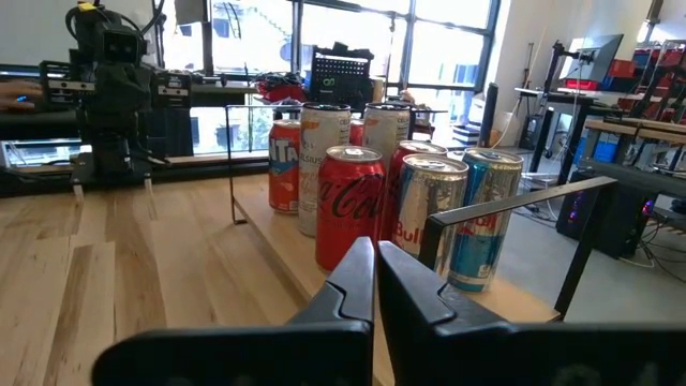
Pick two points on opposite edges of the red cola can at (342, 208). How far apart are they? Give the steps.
True size ~ 6.0 cm
Opposite edges: (317, 207), (379, 210)
Size in pixels = sqrt((379 - 317)**2 + (210 - 207)**2) = 62 px
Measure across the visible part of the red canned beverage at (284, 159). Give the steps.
True size ~ 12.3 cm
Opposite edges: (284, 120), (284, 212)
Size in pixels = 212 - 120 = 92 px
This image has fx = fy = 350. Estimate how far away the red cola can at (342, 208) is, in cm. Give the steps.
Distance = focal length * true size / size in pixels = 350 * 6.0 / 62 = 33.9 cm
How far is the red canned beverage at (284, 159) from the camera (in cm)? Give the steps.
Distance = focal length * true size / size in pixels = 350 * 12.3 / 92 = 46.8 cm
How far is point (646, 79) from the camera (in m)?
2.868
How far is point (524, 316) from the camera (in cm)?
31.8
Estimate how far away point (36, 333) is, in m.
0.312
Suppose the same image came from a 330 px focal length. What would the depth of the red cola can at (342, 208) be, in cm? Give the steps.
Distance = focal length * true size / size in pixels = 330 * 6.0 / 62 = 31.9 cm
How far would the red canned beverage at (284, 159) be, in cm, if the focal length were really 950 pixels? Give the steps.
Distance = focal length * true size / size in pixels = 950 * 12.3 / 92 = 127.0 cm
